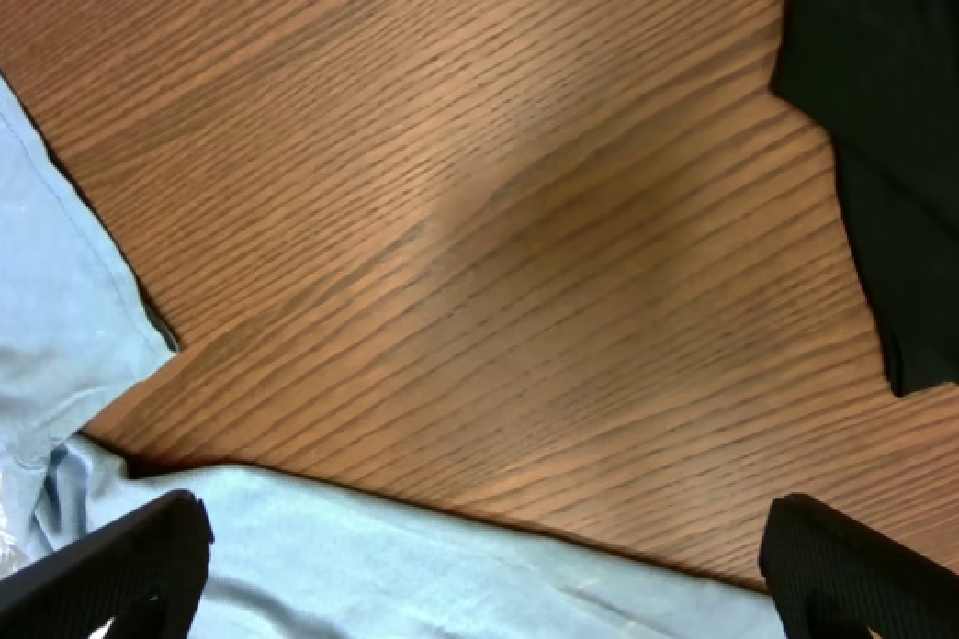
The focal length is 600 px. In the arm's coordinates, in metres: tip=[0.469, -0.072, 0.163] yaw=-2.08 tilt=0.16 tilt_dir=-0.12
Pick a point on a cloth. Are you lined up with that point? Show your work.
Cloth: at (32, 338)
Spot straight below the gripper: (510, 279)
Gap right in the image ≈ -0.228 m
Gap up in the image ≈ -0.036 m
Image right, in the arm's axes = (cos(yaw), sin(yaw)) = (cos(-2.08), sin(-2.08)) = (-0.487, -0.873)
Image up, in the arm's axes = (-sin(yaw), cos(yaw)) = (0.873, -0.487)
Move = gap right · image right + gap up · image up = -0.228 · (-0.487, -0.873) + (-0.036) · (0.873, -0.487) = (0.080, 0.217) m
Target = tip + move = (0.469, -0.072) + (0.080, 0.217) = (0.549, 0.145) m
Length of the move = √(0.080² + 0.217²) = 0.231 m
Lined up (within 0.02 m)? 0.231 ≥ 0.02, so no
